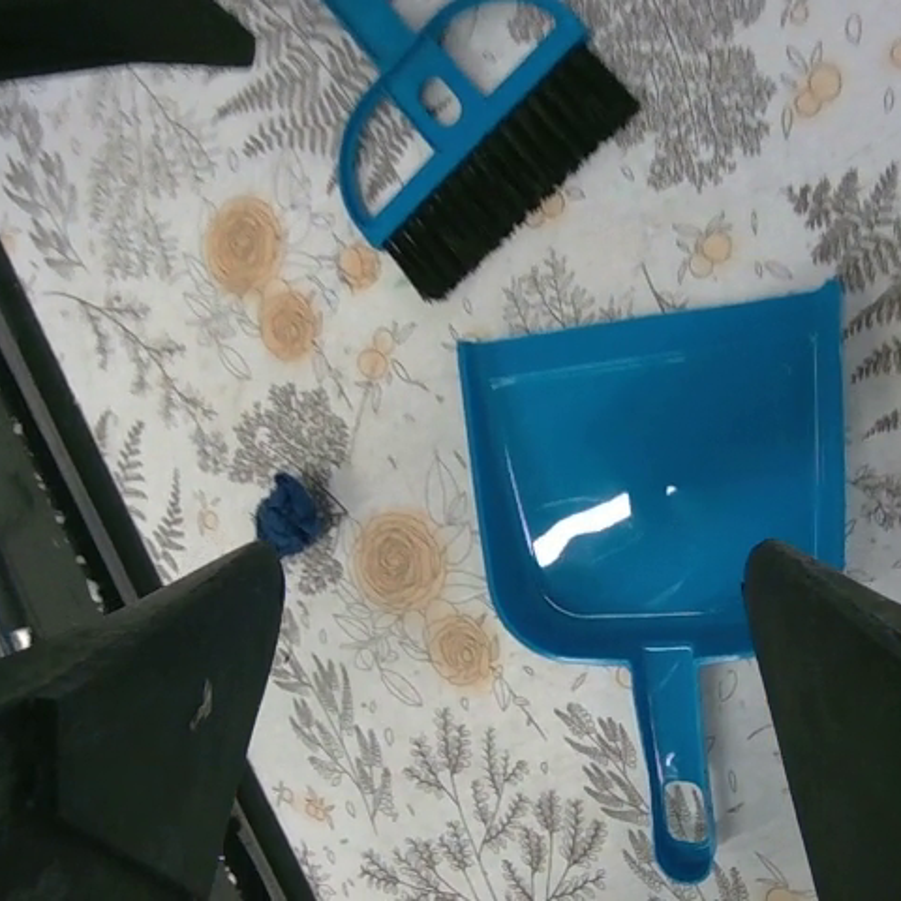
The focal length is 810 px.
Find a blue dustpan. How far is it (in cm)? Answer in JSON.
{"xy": [656, 423], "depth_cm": 27.8}
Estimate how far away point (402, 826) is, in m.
0.32
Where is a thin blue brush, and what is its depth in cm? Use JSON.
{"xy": [528, 130], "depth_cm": 28.7}
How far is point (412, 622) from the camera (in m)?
0.32
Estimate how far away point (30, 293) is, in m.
0.38
